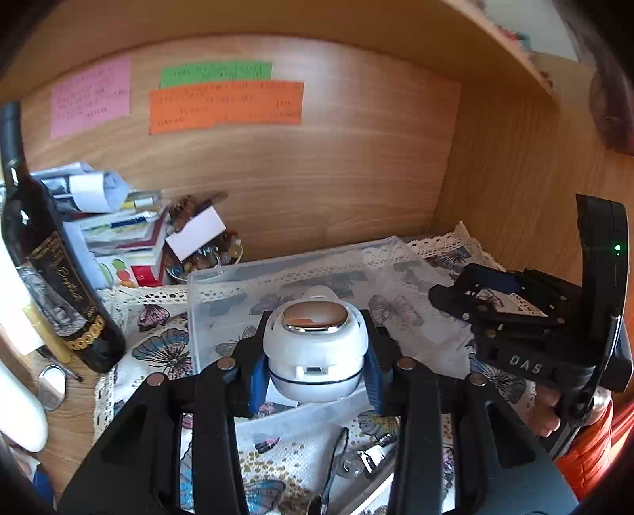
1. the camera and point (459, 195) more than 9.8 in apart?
Yes
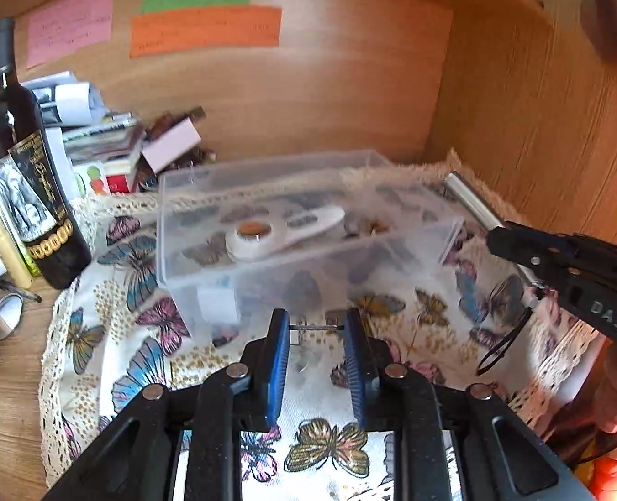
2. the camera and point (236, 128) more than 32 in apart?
No
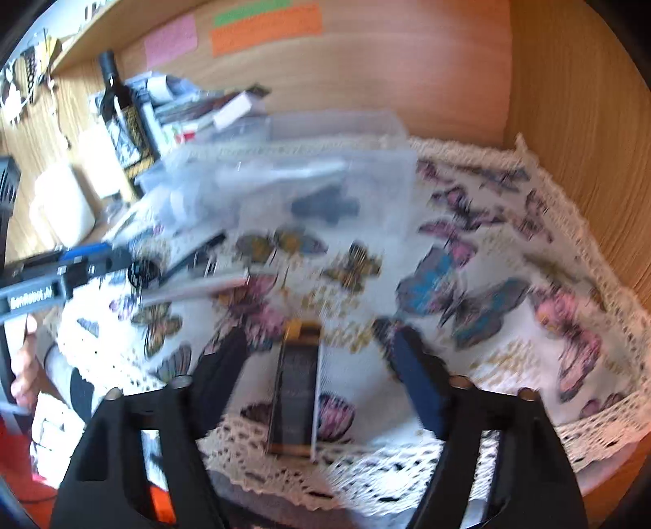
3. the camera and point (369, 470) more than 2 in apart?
Yes
